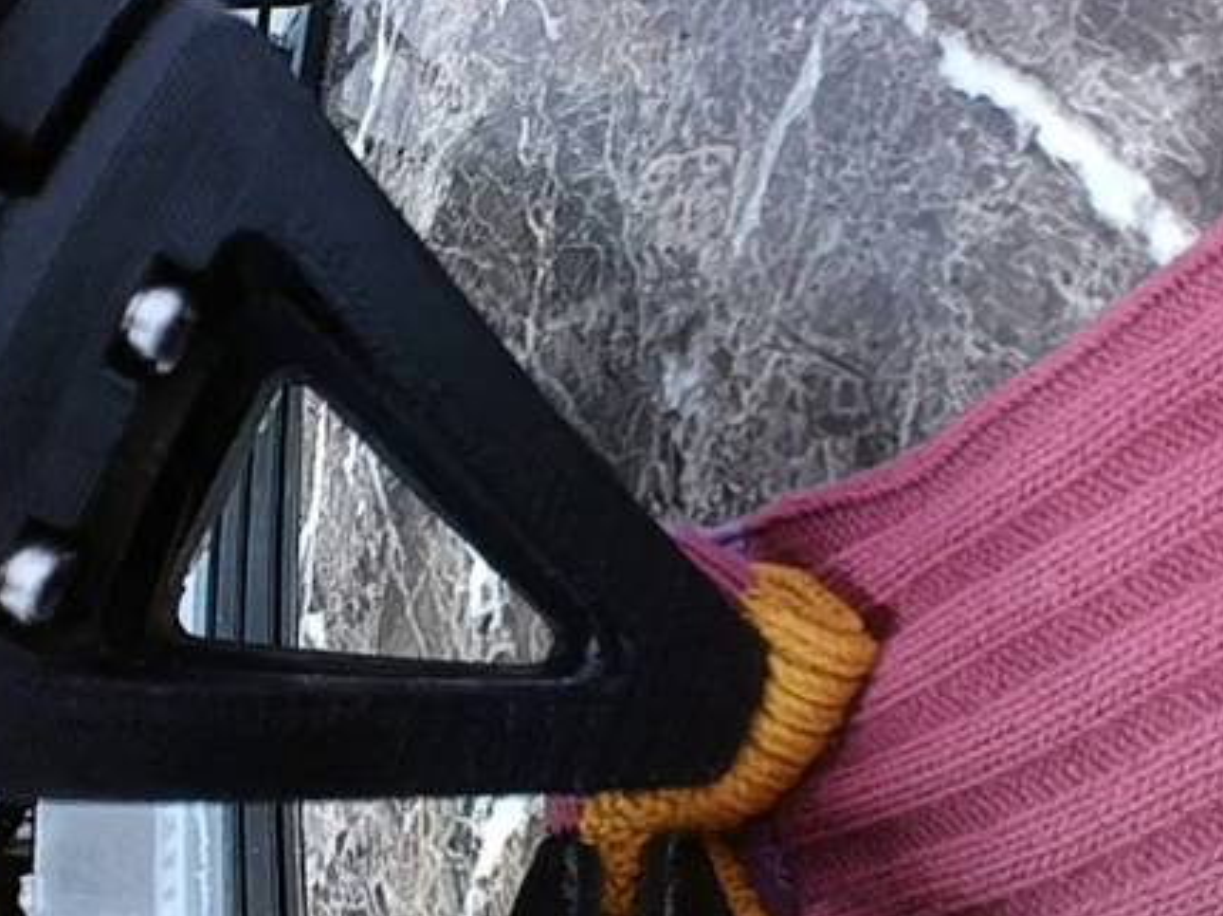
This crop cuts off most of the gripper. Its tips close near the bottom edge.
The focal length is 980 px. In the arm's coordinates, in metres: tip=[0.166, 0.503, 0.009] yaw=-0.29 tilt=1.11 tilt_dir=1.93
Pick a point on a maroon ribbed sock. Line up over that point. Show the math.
Maroon ribbed sock: at (1193, 775)
Where the gripper would land: (623, 875)
Error right in the image ~ 0.056 m
Error up in the image ~ 0.008 m
Image right, in the arm's axes = (cos(yaw), sin(yaw)) = (cos(-0.29), sin(-0.29)) = (0.958, -0.286)
Image up, in the arm's axes = (-sin(yaw), cos(yaw)) = (0.286, 0.958)
Move = error right * image right + error up * image up = 0.056 * (0.958, -0.286) + 0.008 * (0.286, 0.958) = (0.056, -0.008) m
Target = tip + move = (0.166, 0.503) + (0.056, -0.008) = (0.222, 0.495) m
Length of the move = sqrt(0.056**2 + (-0.008)**2) = 0.057 m
Lined up to begin with (within 0.02 m)? 0.057 >= 0.02, so no
